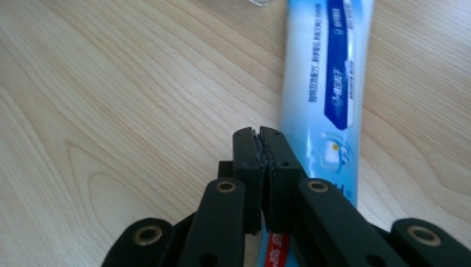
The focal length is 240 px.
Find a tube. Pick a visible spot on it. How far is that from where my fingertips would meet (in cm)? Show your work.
Where the fingertips would meet: at (253, 151), depth ~ 11.2 cm
Tube: at (328, 32), depth ~ 13.3 cm
Forward = object depth - fingertip depth = 13.3 - 11.2 = 2.1 cm
Right of the fingertips ~ 4.3 cm
Down from the fingertips ~ -6.4 cm
Total distance = sqrt(forward**2 + right**2 + down**2) = sqrt(2.1**2 + 4.3**2 + (-6.4)**2) = 8.0 cm
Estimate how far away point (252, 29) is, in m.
0.168
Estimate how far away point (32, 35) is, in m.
0.191
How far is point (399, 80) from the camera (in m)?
0.143
